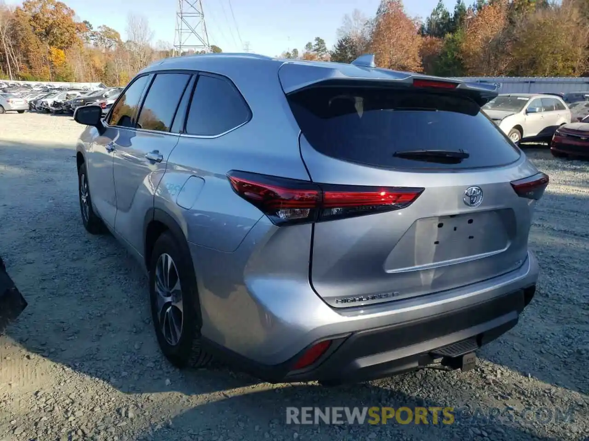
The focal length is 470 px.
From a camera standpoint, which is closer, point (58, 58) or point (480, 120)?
point (480, 120)

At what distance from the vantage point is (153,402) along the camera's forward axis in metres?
2.69

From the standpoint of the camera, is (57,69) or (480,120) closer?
(480,120)

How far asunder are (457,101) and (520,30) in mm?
53197

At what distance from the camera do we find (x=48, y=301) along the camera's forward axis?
3.88 meters

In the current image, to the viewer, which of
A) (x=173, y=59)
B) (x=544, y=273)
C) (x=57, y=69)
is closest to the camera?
(x=173, y=59)

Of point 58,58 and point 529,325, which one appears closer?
point 529,325

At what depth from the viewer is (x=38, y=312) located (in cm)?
369

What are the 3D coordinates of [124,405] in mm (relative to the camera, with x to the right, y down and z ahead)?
(-953, 1038, 2656)

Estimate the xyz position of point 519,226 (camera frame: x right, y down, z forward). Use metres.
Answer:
(1.23, 0.03, 2.58)

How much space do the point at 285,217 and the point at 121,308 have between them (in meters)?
2.33

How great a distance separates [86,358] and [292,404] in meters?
1.42

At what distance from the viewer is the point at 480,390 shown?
2.87 meters

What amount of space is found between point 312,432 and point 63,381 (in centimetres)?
155

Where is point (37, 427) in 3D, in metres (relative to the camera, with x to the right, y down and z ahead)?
(-1.34, 1.09, 2.48)

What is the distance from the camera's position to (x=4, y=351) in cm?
320

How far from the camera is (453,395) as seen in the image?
9.26 ft

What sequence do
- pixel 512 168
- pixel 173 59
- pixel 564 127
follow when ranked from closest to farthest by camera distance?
pixel 512 168, pixel 173 59, pixel 564 127

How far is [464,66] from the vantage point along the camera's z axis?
56469 mm

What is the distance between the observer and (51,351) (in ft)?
10.5

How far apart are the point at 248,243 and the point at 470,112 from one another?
59.5 inches

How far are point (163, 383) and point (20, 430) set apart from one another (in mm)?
747

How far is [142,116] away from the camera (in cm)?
364
